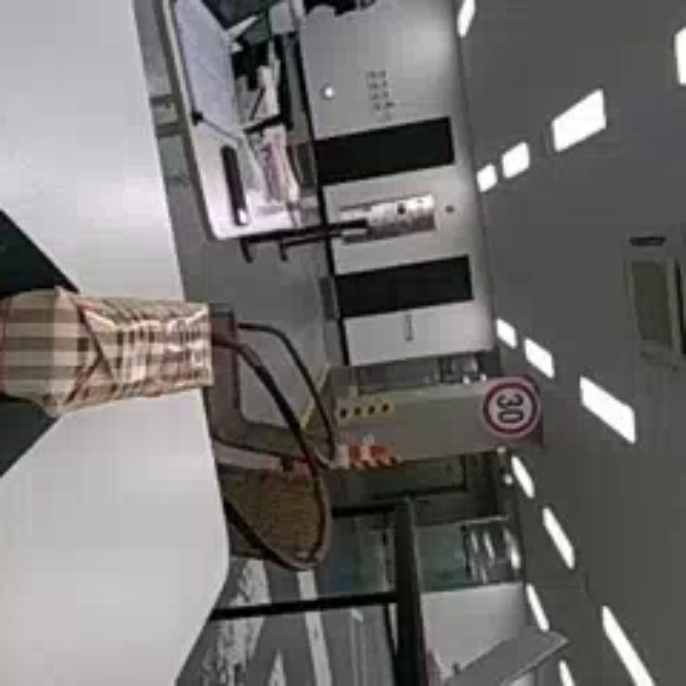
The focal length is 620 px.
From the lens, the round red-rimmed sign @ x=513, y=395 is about 478.6 cm away.
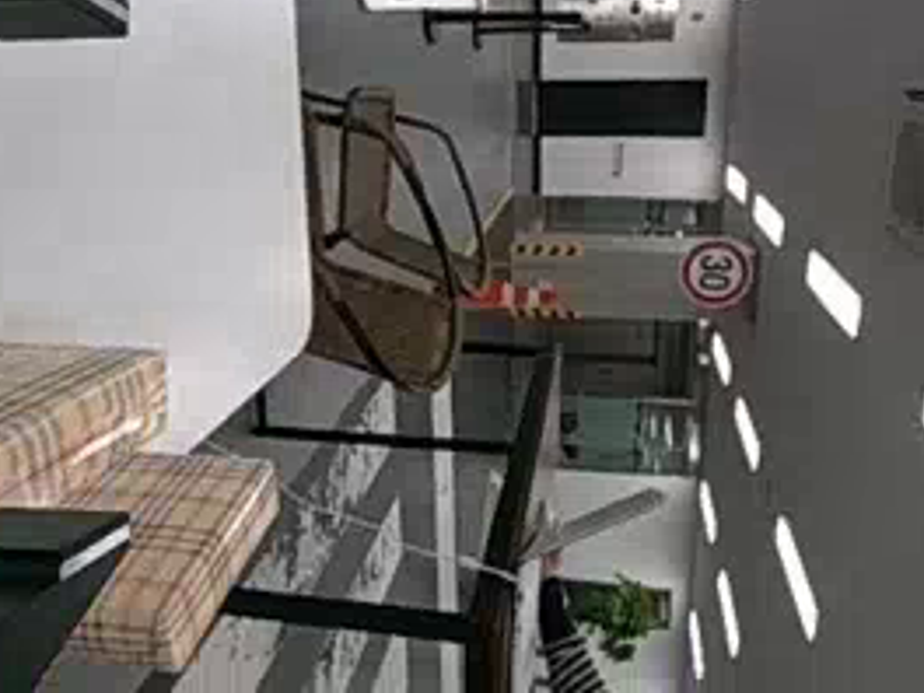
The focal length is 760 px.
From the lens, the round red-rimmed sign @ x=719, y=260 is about 486.5 cm away.
